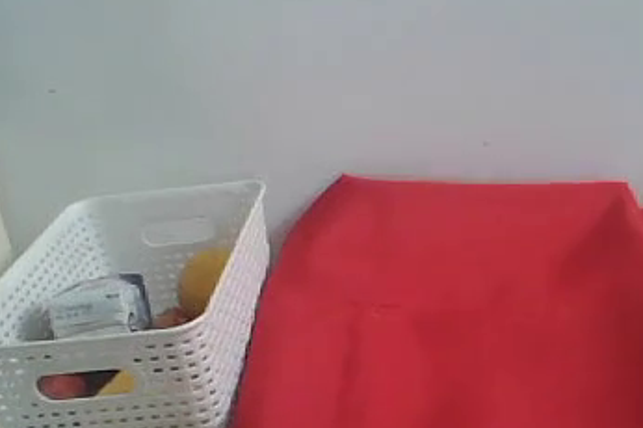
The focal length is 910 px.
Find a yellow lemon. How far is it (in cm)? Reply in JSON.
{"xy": [205, 268], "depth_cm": 61.2}
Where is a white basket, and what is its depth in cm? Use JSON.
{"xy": [171, 417], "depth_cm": 49.8}
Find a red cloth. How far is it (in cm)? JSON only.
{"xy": [543, 352], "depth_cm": 54.3}
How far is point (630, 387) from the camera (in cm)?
49.4
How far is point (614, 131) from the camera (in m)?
0.677
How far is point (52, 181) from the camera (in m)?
0.685
